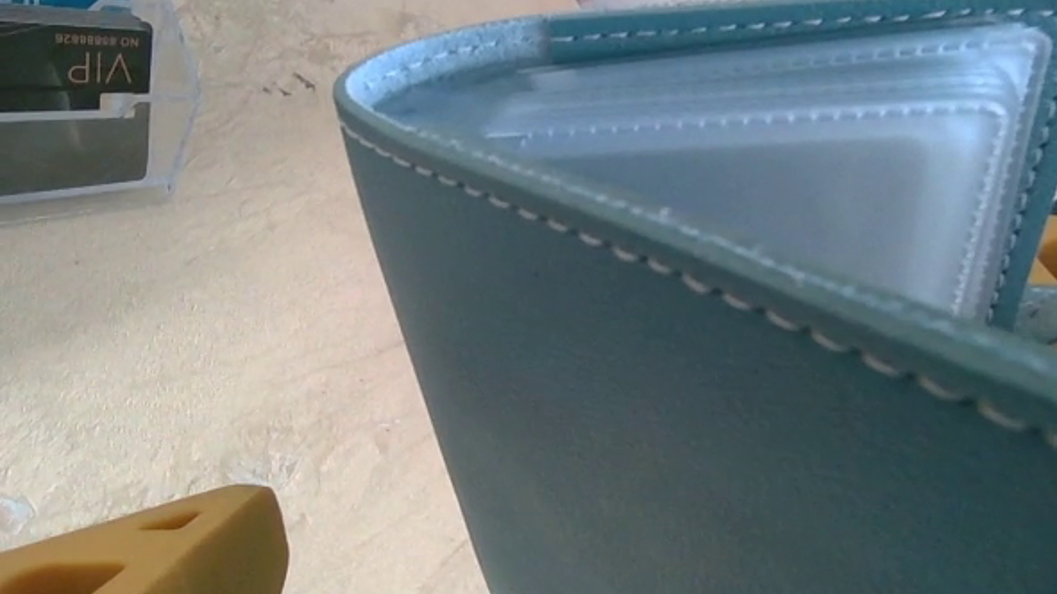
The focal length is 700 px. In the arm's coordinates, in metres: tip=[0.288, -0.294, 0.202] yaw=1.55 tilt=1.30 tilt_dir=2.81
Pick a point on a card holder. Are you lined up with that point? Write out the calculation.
Card holder: at (705, 249)
Going straight down, the gripper lands at: (554, 513)
Offset right in the picture: about -0.032 m (as if seen from straight overhead; perspective puts the point's pixel right of the landing spot)
Offset up in the picture: about -0.001 m
Picture right, in the arm's axes = (cos(yaw), sin(yaw)) = (cos(1.55), sin(1.55)) = (0.021, 1.000)
Picture up, in the arm's axes = (-sin(yaw), cos(yaw)) = (-1.000, 0.021)
Move = offset right * picture right + offset up * picture up = -0.032 * (0.021, 1.000) + (-0.001) * (-1.000, 0.021) = (0.000, -0.032) m
Goal = tip + move = (0.288, -0.294) + (0.000, -0.032) = (0.288, -0.326) m
Distance to move = sqrt(0.000^2 + (-0.032)^2) = 0.032 m
Lined up (within 0.02 m)? 0.032 >= 0.02, so no
